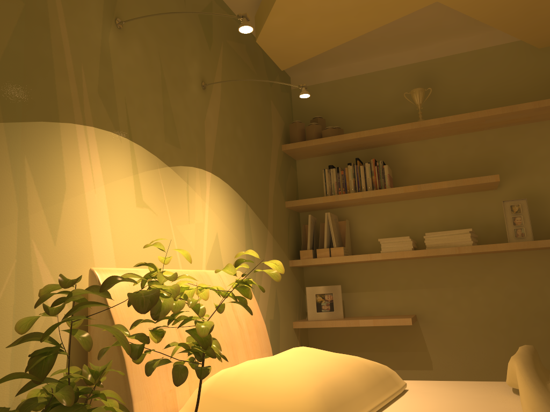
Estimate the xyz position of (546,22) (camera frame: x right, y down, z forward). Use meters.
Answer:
(1.50, -1.01, 2.63)

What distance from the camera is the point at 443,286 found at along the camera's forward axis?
308 centimetres

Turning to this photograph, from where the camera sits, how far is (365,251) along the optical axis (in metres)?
3.29

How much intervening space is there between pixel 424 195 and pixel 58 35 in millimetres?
2337

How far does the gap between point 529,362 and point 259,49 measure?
236cm

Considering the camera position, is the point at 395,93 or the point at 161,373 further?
the point at 395,93

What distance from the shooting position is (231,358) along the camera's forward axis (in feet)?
6.11

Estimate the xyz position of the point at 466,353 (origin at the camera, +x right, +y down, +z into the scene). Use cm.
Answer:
(120, 92, 298)

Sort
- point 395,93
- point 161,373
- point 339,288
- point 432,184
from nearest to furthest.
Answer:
point 161,373 → point 432,184 → point 339,288 → point 395,93

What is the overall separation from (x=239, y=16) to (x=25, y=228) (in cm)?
91

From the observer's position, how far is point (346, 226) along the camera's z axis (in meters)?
3.24

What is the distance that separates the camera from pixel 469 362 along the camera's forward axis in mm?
2962

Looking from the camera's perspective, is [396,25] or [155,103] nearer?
[155,103]

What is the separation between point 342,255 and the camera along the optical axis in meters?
3.07

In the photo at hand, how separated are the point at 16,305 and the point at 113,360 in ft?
0.98

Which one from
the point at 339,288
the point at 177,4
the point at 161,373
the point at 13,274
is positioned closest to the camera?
the point at 13,274

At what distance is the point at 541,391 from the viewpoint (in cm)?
136

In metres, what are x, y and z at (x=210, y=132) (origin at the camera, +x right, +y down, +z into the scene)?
(-0.31, -0.36, 2.34)

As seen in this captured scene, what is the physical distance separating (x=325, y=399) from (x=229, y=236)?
3.88 ft

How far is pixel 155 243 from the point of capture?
46.6 inches

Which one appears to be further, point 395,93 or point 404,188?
point 395,93

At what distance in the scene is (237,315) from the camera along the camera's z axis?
205 cm

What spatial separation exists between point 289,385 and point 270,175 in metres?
1.81
